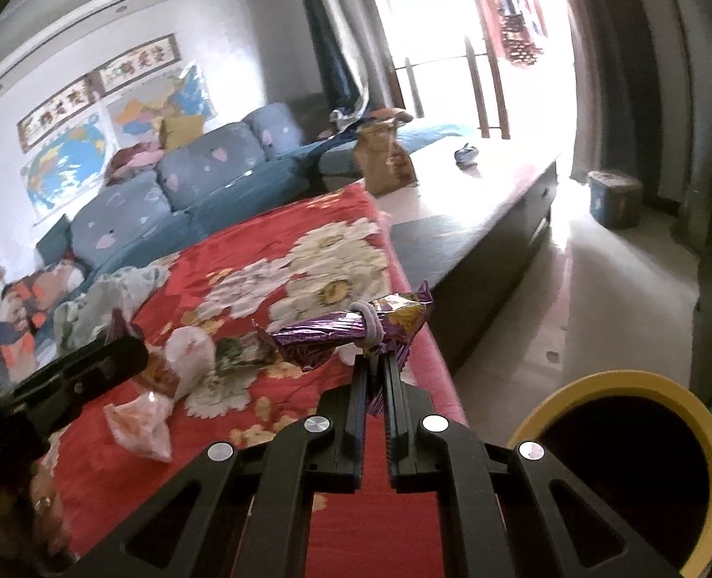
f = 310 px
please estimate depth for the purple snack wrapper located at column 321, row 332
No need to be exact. 4 in
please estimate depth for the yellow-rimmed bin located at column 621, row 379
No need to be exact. 8 in
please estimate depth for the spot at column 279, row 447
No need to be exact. 3 in
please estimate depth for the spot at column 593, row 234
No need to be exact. 47 in
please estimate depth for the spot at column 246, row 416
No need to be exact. 10 in
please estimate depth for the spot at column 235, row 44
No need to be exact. 89 in
